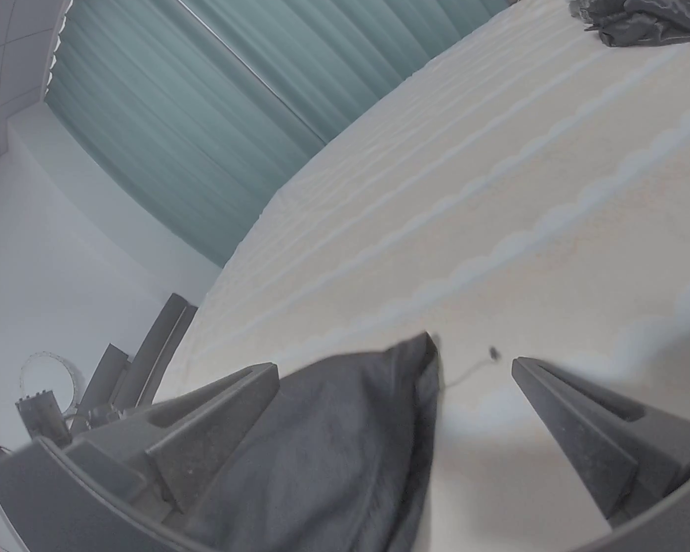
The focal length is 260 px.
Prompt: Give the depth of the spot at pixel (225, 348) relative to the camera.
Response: 39 centimeters

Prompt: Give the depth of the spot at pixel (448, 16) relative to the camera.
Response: 81 centimeters

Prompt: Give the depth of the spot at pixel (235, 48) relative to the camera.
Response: 107 centimeters

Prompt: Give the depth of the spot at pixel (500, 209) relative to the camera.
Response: 14 centimeters

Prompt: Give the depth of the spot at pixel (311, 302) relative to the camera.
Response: 26 centimeters

